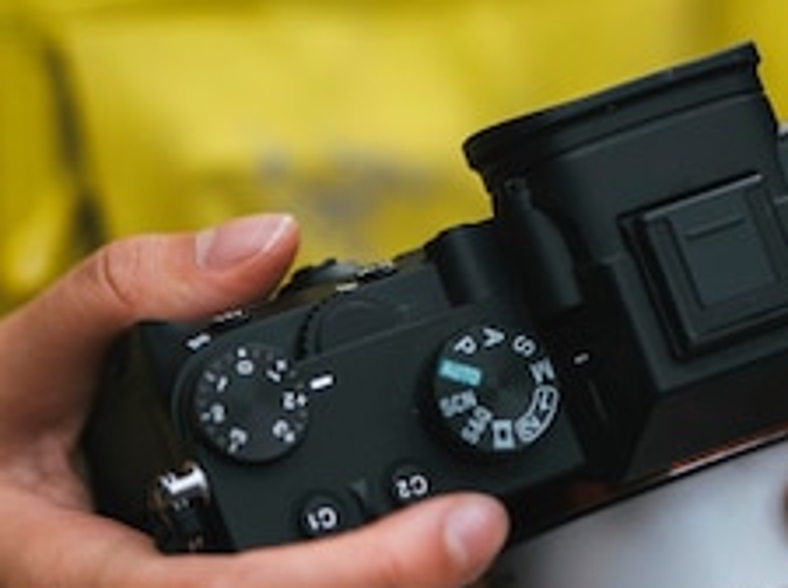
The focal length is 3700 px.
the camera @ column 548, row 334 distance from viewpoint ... 49 centimetres
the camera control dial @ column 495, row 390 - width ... 2 centimetres
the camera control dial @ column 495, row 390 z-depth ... 49 centimetres
